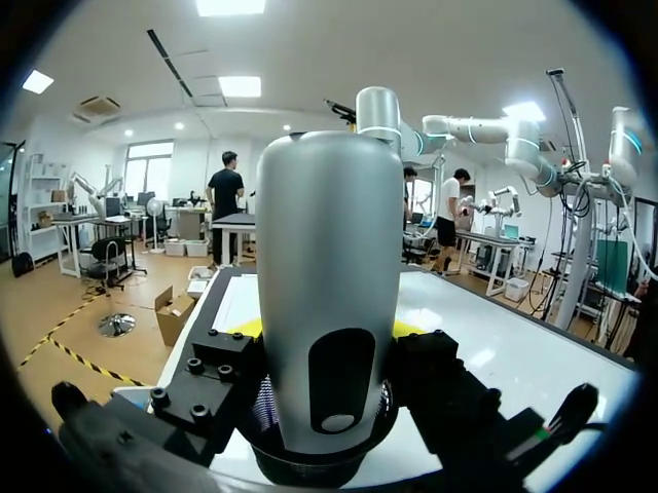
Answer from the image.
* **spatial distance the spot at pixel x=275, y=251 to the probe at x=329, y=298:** 2.4cm
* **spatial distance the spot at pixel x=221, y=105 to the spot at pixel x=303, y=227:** 407.3cm
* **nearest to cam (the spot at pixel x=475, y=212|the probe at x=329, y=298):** The probe at x=329, y=298
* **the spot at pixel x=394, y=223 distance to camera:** 7.6cm
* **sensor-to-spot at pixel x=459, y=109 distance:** 243.5cm
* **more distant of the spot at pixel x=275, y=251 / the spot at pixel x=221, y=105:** The spot at pixel x=221, y=105
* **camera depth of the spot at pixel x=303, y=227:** 6.8cm
